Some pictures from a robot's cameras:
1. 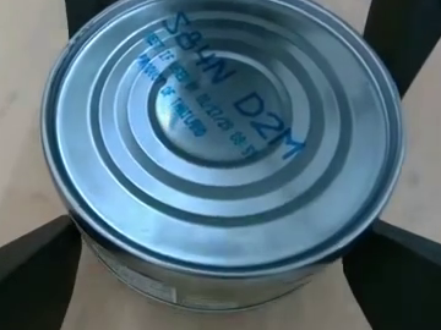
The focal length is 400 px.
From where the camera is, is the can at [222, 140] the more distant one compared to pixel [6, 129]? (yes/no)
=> no
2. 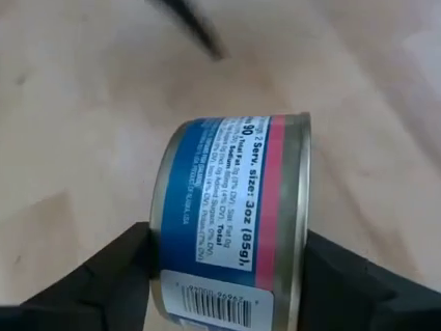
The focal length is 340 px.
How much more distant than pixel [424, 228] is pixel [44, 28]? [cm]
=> About 6.7 centimetres.
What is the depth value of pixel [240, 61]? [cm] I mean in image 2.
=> Looks like 21.2 centimetres.
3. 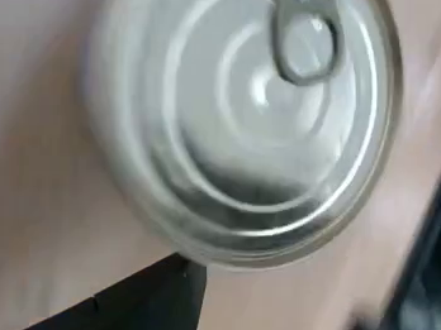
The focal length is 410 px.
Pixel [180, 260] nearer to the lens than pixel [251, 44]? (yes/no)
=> yes
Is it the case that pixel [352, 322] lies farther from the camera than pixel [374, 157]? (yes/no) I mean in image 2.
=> no
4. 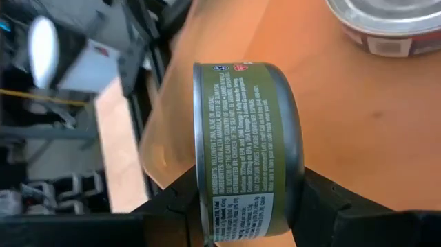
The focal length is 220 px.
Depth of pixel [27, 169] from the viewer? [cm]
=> Its depth is about 274.2 centimetres.
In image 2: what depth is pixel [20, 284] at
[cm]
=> 16.9 centimetres from the camera.
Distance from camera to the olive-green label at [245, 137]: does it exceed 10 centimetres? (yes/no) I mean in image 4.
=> no
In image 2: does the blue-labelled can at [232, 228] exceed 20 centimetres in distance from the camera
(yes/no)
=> no
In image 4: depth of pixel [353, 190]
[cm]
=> 14.7 centimetres, roughly.
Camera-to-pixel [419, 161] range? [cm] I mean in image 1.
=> Around 14.4 centimetres.
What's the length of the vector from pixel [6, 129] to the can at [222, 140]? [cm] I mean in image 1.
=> approx 9.3 centimetres
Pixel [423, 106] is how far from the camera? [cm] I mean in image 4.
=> Looks like 12.8 centimetres.
